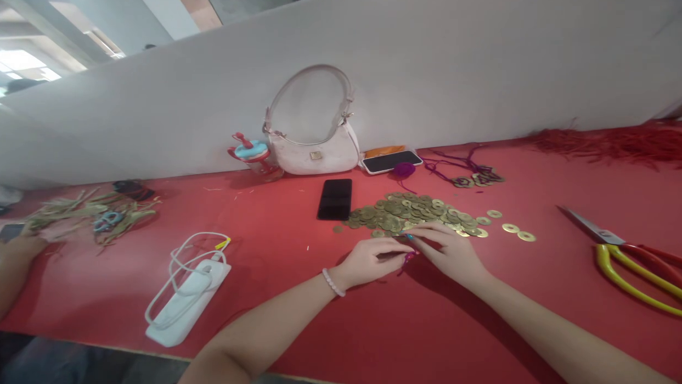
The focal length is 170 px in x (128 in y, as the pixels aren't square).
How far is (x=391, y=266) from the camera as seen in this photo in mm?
257

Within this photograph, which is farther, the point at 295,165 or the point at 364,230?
the point at 295,165

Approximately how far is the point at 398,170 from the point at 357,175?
0.106 m

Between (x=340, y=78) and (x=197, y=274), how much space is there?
60.1 cm

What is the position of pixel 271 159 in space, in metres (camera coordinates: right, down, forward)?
(-0.202, -0.126, 0.481)

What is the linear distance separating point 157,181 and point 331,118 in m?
0.823

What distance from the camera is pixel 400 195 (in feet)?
1.400

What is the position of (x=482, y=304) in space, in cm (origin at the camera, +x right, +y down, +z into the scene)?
(19.8, 21.2, 27.2)

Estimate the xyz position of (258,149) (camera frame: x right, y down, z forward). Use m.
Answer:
(-0.218, -0.150, 0.432)

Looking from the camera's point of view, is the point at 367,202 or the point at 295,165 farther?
the point at 295,165

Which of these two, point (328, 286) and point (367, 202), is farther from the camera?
point (367, 202)

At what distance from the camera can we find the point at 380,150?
20.80 inches

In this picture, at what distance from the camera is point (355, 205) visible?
41.8 centimetres

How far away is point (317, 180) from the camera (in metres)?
0.506

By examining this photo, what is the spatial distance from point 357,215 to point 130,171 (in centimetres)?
105.6

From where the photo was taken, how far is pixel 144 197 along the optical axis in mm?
570

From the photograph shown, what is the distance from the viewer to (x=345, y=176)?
0.501 m

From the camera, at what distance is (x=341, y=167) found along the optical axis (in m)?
0.481

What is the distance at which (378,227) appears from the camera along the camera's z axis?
1.220 feet

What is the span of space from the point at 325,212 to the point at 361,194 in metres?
0.108

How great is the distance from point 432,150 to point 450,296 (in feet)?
1.521
